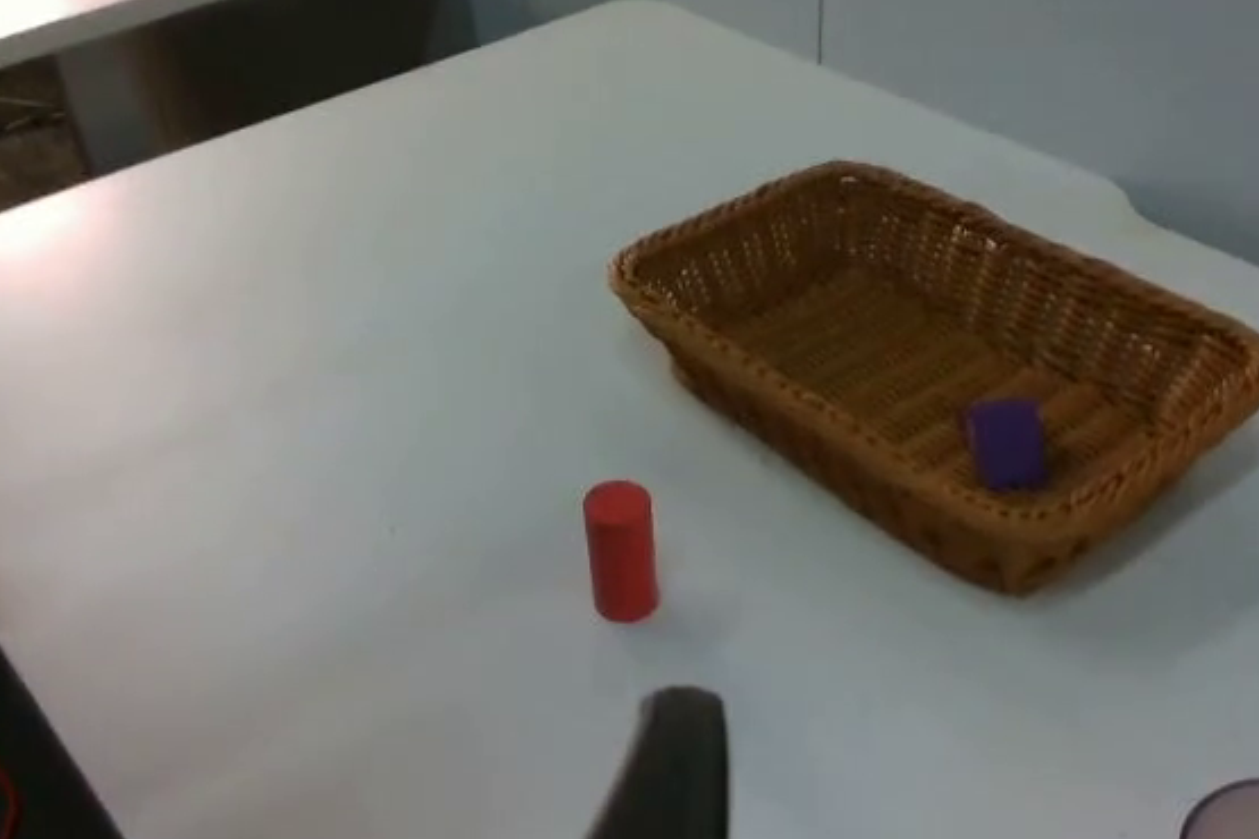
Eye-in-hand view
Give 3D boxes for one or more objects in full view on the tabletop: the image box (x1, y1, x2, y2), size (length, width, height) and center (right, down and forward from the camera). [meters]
1. red cylinder: [583, 481, 658, 624], [0.028, 0.021, 0.060], [-0.003, 0.060, 0.597] m

